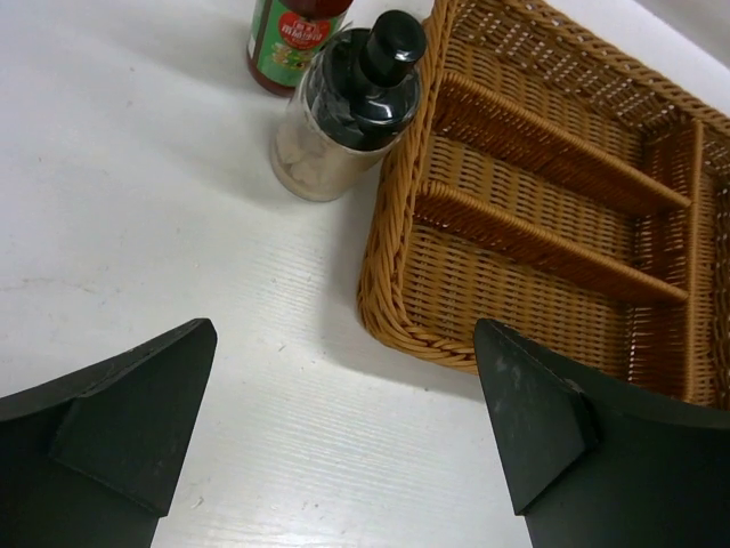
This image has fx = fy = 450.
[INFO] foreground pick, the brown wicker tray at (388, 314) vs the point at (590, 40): the brown wicker tray at (388, 314)
